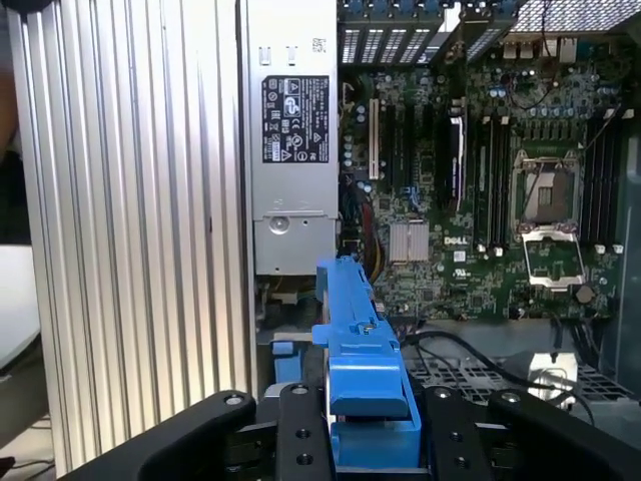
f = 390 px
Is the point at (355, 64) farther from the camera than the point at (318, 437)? yes
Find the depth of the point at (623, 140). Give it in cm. 43.3
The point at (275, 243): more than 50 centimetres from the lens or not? no
